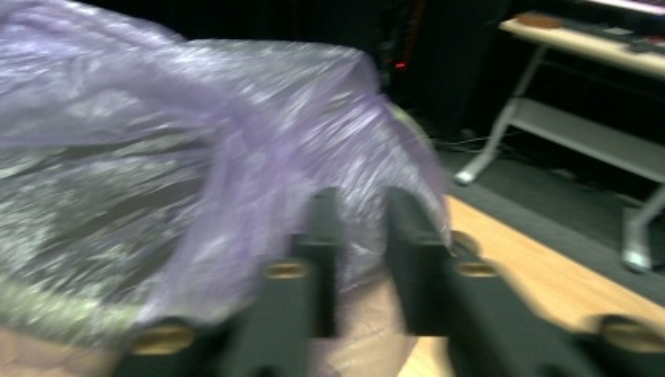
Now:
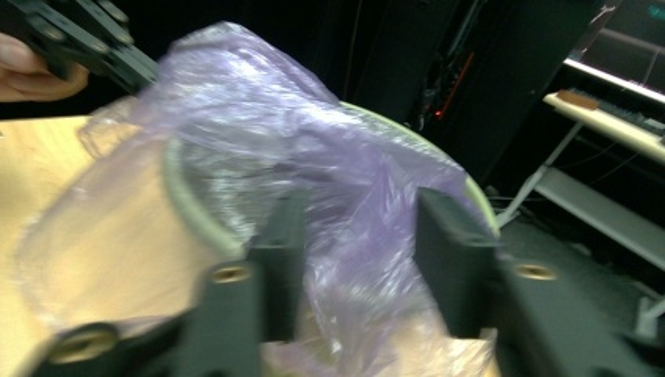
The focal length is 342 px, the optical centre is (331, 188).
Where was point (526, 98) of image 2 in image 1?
[483, 30]
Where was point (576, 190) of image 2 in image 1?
[550, 116]
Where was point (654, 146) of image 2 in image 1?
[617, 53]
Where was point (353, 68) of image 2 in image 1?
[302, 33]
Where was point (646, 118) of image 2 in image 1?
[611, 27]
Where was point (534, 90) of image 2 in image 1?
[490, 20]
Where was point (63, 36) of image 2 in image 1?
out of view
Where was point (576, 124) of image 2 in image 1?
[539, 47]
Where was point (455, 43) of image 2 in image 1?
out of view
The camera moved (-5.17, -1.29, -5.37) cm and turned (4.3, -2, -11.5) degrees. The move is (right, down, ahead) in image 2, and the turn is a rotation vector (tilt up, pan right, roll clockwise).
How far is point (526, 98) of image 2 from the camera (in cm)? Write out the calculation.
Same point in image 1: (483, 30)
Lens distortion: small
With the camera's turn undone = (483, 30) rotated by (-4.3, 2, 11.5) degrees = (519, 91)
Shift in x = 519 − 526 = -7 px, too small to triangulate
Estimated depth ≈ 155.2 cm
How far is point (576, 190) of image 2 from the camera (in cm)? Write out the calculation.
Same point in image 1: (550, 116)
Lens distortion: small
With the camera's turn undone = (550, 116) rotated by (-4.3, 2, 11.5) degrees = (573, 188)
Shift in x = 573 − 576 = -3 px, too small to triangulate
Estimated depth ≈ 173.7 cm
